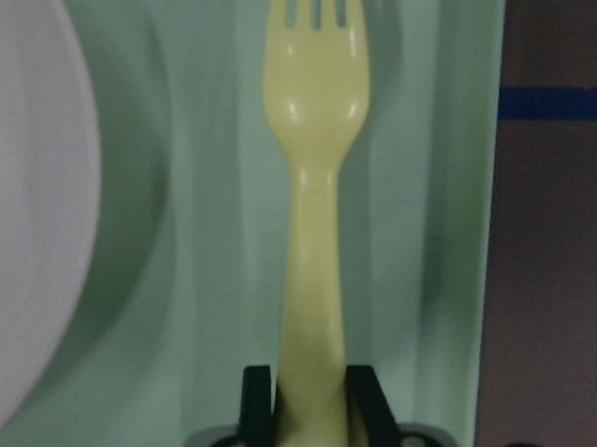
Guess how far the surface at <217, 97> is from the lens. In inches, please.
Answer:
It's roughly 6.7 in from the lens.
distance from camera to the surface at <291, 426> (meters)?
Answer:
Roughly 0.148 m.
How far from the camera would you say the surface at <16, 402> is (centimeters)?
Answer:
It's roughly 15.3 cm from the lens.
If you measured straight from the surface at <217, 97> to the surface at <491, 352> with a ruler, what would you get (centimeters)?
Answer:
About 11.8 cm apart.
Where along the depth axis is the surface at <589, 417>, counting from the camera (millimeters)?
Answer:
Its depth is about 188 mm.
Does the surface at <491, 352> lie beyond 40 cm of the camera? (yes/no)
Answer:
no
